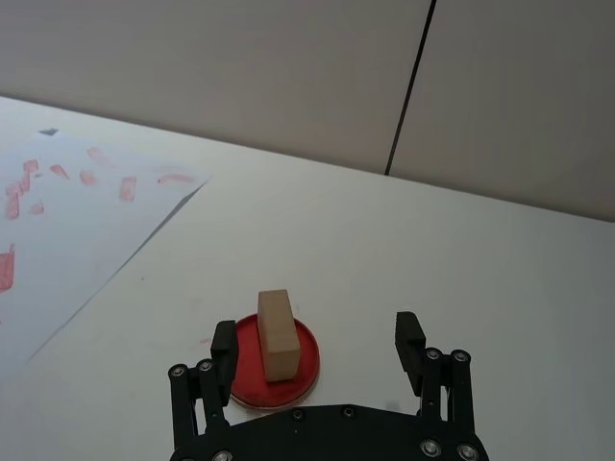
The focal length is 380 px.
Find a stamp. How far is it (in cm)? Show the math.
Position in the image: (277, 334)
Edge pixels: (271, 290), (285, 380)
Apparent size = sqrt((285 - 271)^2 + (380 - 290)^2) = 91 px
Real size ≈ 5.1 cm
Distance from the camera = focal length * real size / apparent size = 380 * 5.1 / 91 = 21.3 cm
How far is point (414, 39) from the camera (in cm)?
33.7
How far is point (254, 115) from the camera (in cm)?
41.8
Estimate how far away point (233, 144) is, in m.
0.437
